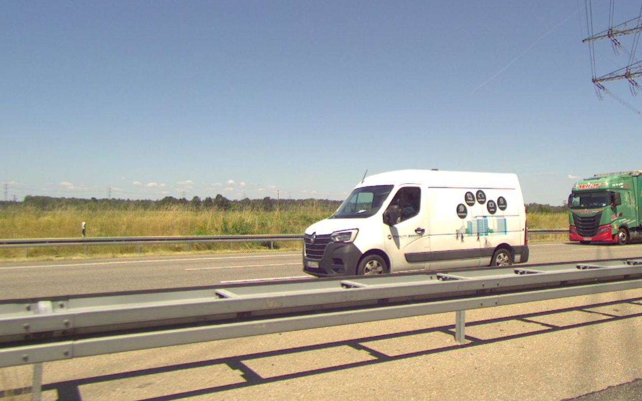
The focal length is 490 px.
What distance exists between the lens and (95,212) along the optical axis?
24.4 m

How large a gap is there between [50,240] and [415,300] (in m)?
18.4

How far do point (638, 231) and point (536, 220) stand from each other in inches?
774

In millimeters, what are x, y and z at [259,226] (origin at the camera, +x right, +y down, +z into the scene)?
(-3148, 1280, 25336)

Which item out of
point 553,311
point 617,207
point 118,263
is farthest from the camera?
point 617,207

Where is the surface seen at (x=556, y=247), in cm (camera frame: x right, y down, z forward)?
(618, 119, 1251)

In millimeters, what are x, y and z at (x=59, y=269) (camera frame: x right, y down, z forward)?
(-7075, 1796, 13634)

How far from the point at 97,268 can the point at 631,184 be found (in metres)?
27.5

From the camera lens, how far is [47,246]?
2099cm

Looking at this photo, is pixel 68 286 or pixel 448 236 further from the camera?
pixel 448 236

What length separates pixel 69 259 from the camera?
55.9ft

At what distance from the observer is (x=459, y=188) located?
11.0m

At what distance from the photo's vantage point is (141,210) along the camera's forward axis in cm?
2550

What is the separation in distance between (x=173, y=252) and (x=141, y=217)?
248 inches

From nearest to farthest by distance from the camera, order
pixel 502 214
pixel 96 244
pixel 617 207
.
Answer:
pixel 502 214, pixel 96 244, pixel 617 207

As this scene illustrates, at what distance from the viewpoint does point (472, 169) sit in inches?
446

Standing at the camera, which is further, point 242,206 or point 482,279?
point 242,206

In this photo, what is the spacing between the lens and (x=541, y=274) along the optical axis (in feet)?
18.0

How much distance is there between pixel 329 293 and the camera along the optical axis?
415cm

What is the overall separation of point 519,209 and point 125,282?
908 centimetres

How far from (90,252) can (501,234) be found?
1594 centimetres

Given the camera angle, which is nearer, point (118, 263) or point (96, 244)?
point (118, 263)

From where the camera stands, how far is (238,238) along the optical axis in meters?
24.8
